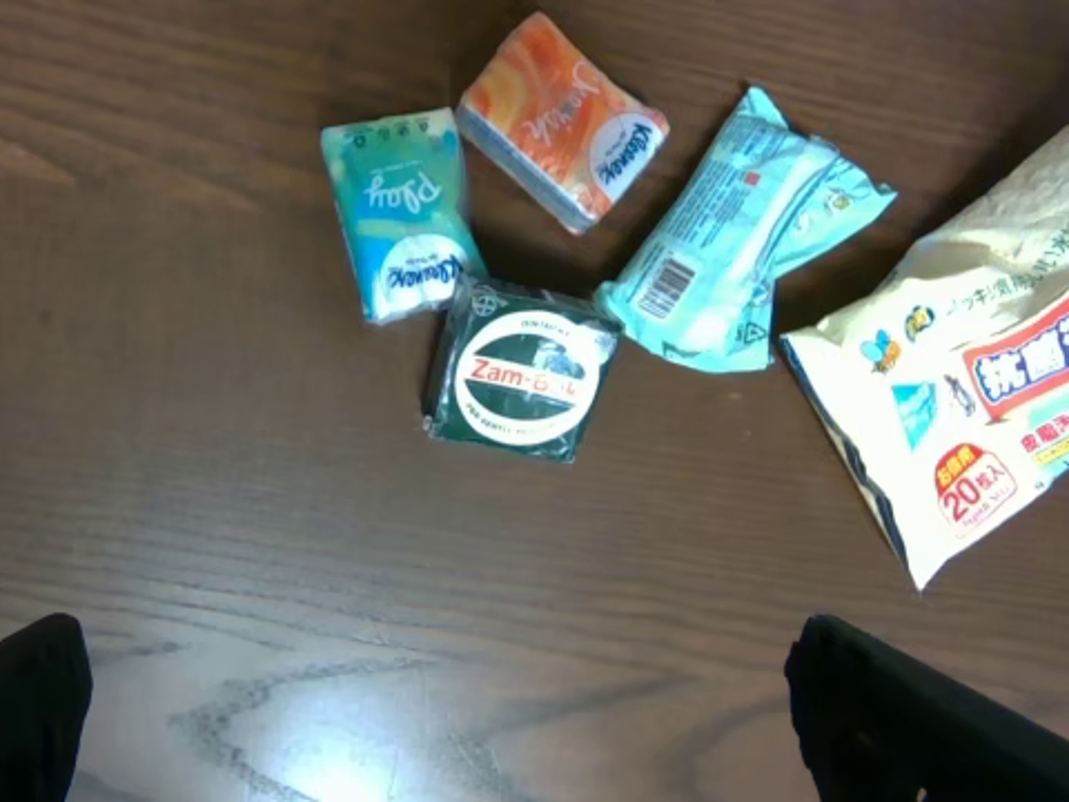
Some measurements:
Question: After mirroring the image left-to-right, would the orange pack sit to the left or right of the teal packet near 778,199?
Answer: right

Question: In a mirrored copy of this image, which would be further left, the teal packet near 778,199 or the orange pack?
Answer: the teal packet

